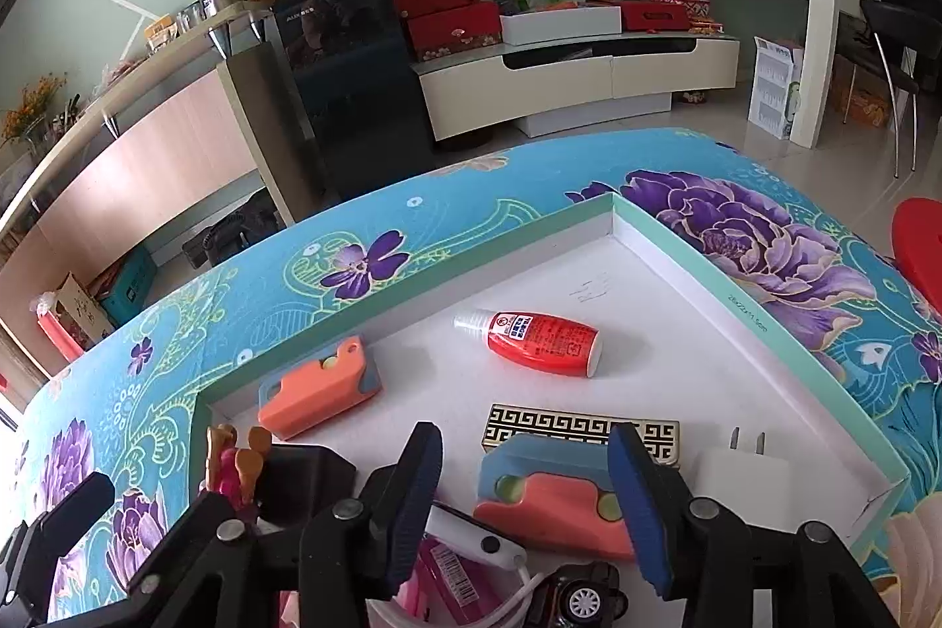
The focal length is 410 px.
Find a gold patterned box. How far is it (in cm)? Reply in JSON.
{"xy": [577, 429], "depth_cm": 15.8}
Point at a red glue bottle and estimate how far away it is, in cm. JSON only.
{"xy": [542, 340], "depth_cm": 18.6}
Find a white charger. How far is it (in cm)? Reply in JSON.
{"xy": [741, 472], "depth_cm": 12.4}
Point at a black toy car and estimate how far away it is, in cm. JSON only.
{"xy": [570, 621], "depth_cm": 9.9}
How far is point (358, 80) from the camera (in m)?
0.90
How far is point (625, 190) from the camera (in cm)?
28.2
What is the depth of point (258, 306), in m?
0.26
